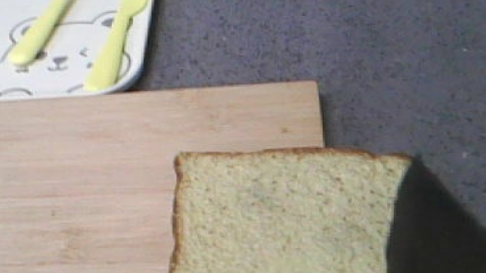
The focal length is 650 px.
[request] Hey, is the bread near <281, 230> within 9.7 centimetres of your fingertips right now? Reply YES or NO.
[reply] NO
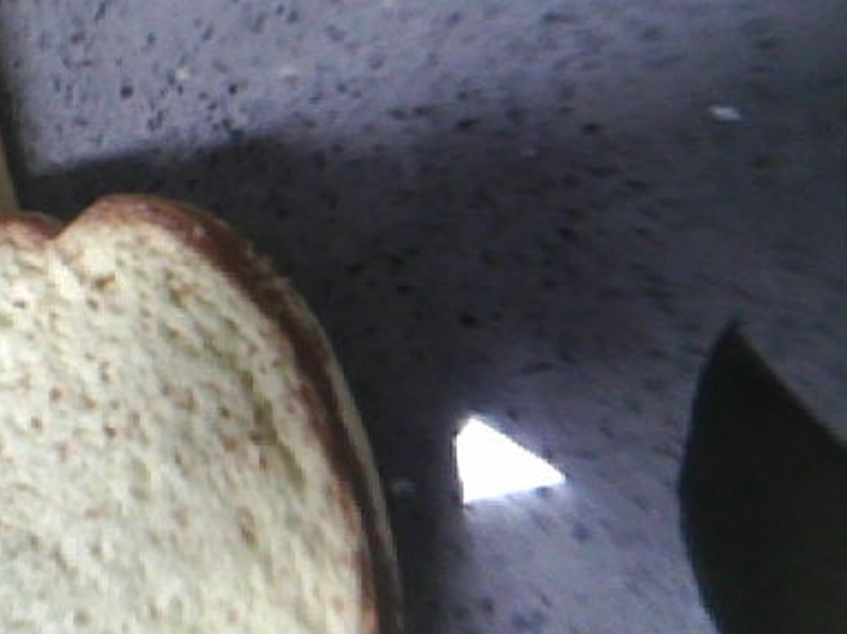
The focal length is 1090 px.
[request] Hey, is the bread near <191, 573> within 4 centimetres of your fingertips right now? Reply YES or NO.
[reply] NO
